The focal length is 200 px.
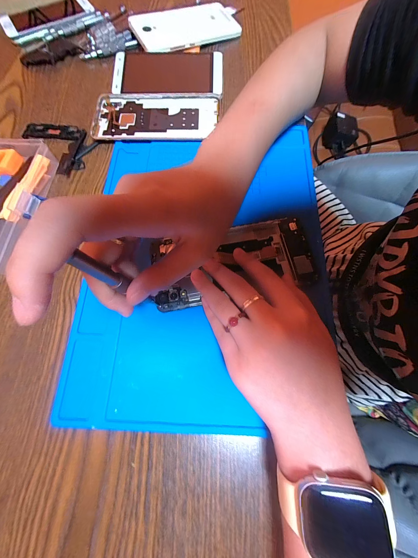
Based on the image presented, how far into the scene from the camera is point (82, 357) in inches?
6.82

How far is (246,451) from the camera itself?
15.3 centimetres

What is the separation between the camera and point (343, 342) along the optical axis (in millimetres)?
359

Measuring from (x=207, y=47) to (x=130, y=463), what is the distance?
50.7 centimetres

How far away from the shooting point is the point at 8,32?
0.998ft

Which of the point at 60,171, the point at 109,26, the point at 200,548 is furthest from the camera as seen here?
the point at 109,26

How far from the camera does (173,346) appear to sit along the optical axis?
0.584ft

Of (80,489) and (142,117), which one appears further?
(142,117)

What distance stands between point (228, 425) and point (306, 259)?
6.06 inches

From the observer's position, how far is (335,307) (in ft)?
1.195

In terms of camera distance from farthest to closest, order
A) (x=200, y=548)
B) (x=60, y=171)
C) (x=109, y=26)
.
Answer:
1. (x=109, y=26)
2. (x=60, y=171)
3. (x=200, y=548)

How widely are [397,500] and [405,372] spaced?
10.44 inches

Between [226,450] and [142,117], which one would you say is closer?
[226,450]

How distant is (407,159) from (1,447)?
0.741 metres

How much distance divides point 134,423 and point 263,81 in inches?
12.26

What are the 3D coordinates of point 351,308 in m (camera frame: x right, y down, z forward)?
(0.231, 0.048, 0.328)

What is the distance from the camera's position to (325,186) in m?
0.486

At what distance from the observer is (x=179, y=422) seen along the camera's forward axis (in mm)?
156

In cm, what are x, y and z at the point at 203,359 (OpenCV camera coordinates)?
(-0.4, 6.9, 17.4)

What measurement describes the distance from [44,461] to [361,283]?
374 mm

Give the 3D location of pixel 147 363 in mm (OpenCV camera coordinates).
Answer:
(-52, 72, 173)

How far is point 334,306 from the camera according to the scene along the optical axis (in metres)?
0.365

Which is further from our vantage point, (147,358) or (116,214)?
(147,358)
